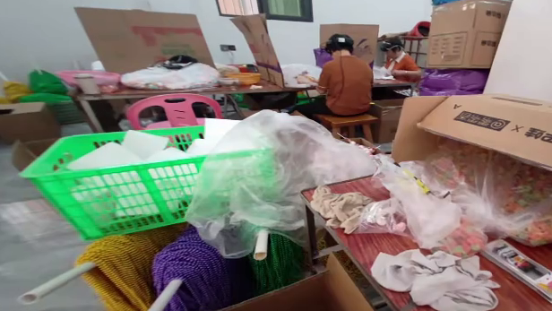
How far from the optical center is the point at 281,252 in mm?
951

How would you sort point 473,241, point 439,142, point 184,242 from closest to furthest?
1. point 473,241
2. point 439,142
3. point 184,242

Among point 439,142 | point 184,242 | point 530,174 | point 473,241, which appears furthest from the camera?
point 184,242

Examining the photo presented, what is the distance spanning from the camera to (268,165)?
0.956 meters

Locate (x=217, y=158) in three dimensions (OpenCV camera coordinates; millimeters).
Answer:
(-157, 15, 916)

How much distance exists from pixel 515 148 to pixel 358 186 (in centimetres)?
41.4

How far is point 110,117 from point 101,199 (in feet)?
11.294

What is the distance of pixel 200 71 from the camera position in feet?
7.801

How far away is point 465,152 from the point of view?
2.113 ft

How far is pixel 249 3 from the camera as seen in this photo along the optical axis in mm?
3894

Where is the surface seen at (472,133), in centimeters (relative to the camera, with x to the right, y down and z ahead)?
(39.6, -6.6, 50.0)

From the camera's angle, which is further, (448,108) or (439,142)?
(439,142)

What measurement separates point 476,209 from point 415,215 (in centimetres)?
15.6

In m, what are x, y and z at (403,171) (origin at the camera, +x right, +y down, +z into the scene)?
(0.246, 0.042, 0.519)

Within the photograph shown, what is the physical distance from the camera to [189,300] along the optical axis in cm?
87.8

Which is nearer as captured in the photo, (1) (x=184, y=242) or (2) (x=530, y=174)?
(2) (x=530, y=174)

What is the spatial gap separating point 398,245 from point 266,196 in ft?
1.827

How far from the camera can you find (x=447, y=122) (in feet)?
1.841

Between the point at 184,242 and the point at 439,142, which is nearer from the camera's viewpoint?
the point at 439,142

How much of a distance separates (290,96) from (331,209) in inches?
110.04

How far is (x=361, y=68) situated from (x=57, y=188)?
66.61 inches

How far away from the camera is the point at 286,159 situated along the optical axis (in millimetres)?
984

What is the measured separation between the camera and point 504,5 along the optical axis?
104.5 cm
